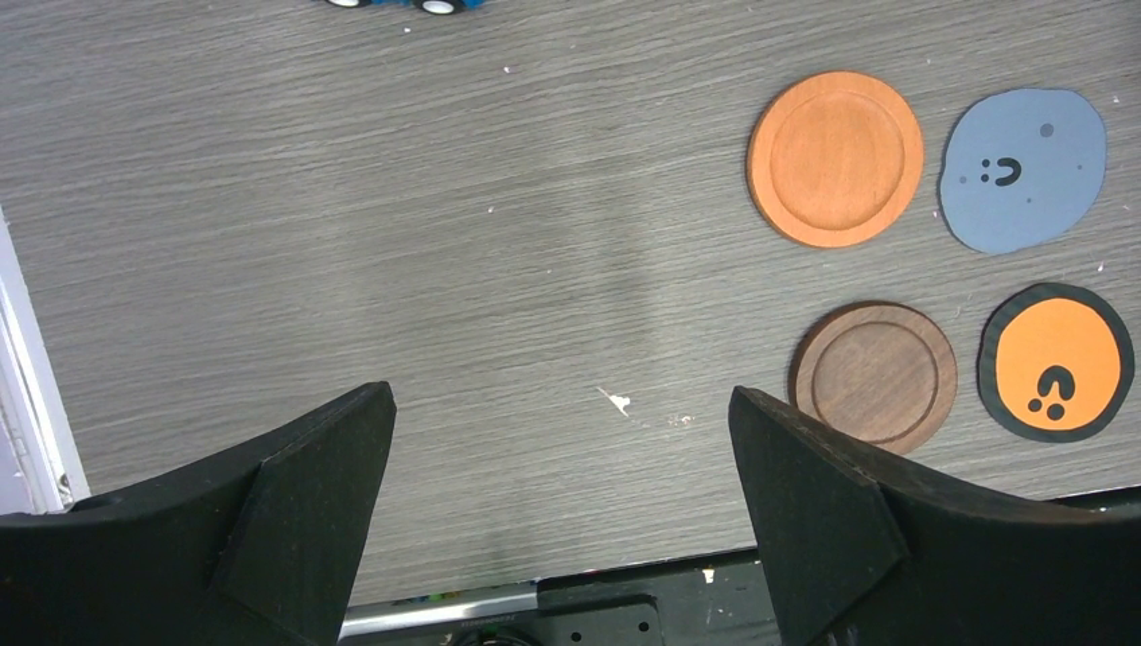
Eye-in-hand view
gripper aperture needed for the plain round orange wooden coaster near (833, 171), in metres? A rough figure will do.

Around 0.09 m across.

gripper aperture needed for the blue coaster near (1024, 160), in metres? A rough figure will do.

Around 0.08 m across.

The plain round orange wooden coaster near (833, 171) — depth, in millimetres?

Somewhere near 301 mm.

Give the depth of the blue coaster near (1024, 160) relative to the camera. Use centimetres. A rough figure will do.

It's about 30 cm away.

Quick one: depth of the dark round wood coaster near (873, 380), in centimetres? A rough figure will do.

The dark round wood coaster near (873, 380) sits about 32 cm away.

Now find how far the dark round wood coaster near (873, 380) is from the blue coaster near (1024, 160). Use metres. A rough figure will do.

About 0.14 m apart.

